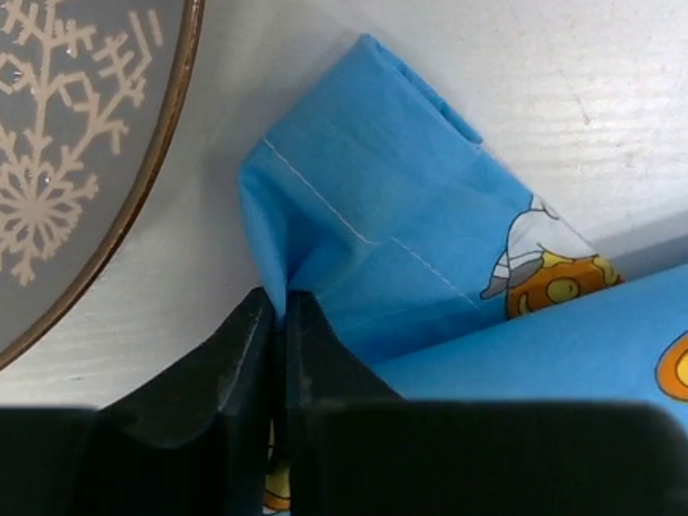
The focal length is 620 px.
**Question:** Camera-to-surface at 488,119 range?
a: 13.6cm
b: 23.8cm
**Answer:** a

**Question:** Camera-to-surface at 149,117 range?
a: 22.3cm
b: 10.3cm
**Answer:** b

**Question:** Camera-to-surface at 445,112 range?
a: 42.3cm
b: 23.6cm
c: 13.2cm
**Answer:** c

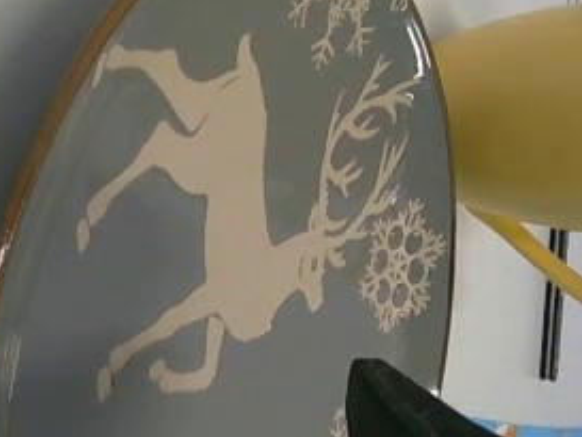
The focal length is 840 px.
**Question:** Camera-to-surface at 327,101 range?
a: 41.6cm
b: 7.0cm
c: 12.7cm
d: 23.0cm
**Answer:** d

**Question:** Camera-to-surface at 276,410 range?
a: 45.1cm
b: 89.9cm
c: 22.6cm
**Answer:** c

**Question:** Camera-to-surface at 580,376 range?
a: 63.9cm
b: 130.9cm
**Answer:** a

